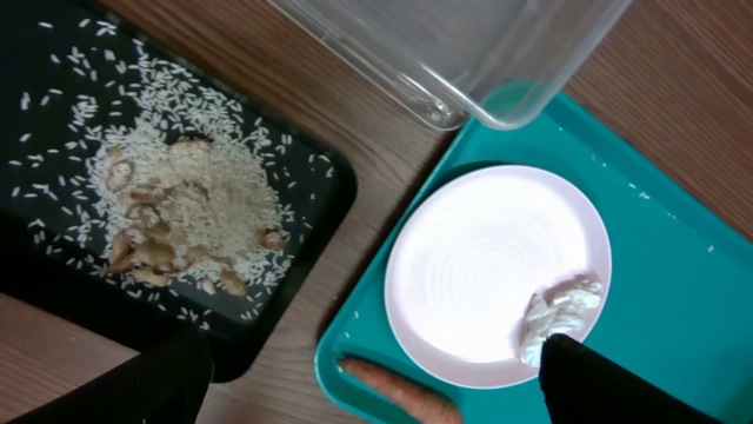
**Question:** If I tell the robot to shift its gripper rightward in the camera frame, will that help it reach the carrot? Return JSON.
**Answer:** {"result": "yes"}

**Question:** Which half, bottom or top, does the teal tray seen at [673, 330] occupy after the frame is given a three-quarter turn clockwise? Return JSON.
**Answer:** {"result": "top"}

